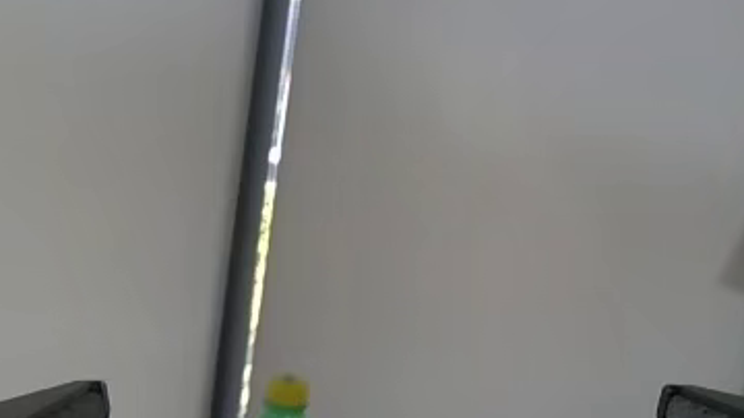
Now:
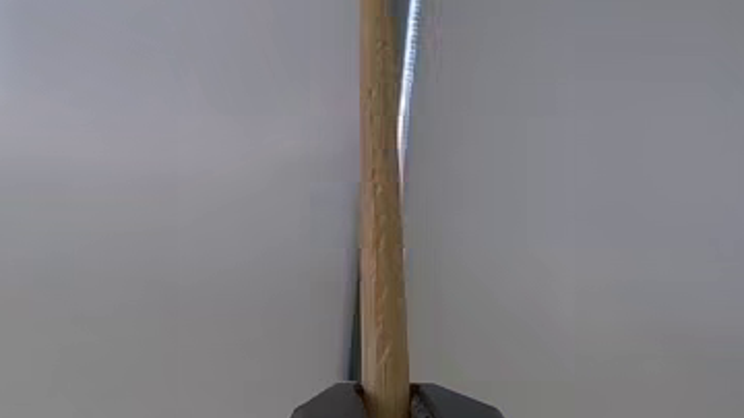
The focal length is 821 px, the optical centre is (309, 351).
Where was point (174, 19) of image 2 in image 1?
out of view
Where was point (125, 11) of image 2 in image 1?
out of view
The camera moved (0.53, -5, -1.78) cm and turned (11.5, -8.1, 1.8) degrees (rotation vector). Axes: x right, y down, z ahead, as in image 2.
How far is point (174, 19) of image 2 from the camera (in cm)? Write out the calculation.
Same point in image 1: out of view, so can't triangulate
Depth ≈ 47.2 cm
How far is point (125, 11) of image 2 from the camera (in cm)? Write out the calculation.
Same point in image 1: out of view, so can't triangulate
Depth ≈ 45.8 cm
